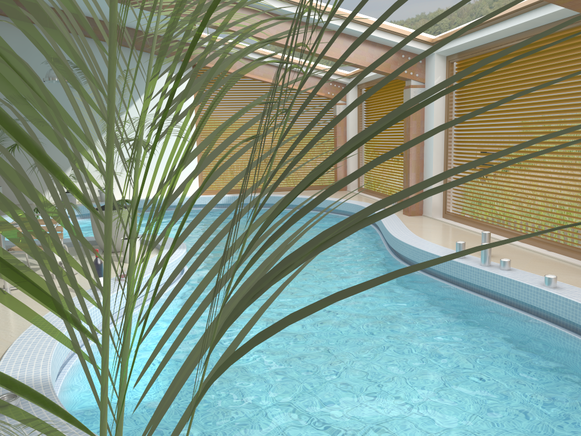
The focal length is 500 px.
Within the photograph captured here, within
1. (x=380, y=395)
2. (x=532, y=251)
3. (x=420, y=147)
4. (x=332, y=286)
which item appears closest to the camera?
(x=380, y=395)

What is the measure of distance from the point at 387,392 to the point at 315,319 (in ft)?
5.20

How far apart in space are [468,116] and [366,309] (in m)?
5.43

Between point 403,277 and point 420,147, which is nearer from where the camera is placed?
point 403,277

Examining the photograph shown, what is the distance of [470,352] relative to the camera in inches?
172

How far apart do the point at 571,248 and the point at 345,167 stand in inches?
344

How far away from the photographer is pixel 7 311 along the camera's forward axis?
493cm

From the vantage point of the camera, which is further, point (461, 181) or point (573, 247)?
point (573, 247)

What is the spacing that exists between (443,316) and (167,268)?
3353 mm

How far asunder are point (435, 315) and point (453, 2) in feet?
50.1

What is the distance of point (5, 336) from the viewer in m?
4.31

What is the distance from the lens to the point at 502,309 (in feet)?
17.7

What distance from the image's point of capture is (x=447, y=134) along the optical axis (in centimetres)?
938

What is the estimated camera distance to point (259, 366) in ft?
13.8

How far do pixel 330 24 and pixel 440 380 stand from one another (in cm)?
681

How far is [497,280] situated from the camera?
5.53 m

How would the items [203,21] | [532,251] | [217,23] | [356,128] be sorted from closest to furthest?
[203,21] → [217,23] → [532,251] → [356,128]

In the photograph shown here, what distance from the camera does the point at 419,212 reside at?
10.0 meters

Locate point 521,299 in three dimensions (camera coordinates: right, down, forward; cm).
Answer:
(241, 85, 524)

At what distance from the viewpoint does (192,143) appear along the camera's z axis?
1.27ft

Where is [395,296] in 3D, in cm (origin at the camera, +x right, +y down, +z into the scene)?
(124, 92, 590)

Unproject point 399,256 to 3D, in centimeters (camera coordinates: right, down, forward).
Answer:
(169, 60, 784)
